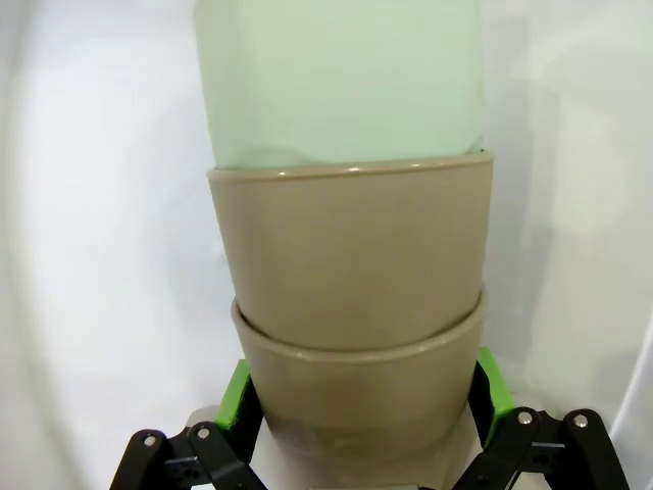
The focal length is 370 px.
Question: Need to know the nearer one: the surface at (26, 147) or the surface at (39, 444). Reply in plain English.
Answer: Closer: the surface at (26, 147)

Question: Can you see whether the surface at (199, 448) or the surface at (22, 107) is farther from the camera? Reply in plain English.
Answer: The surface at (22, 107) is farther.

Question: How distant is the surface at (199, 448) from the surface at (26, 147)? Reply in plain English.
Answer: That's roughly 15.2 centimeters.

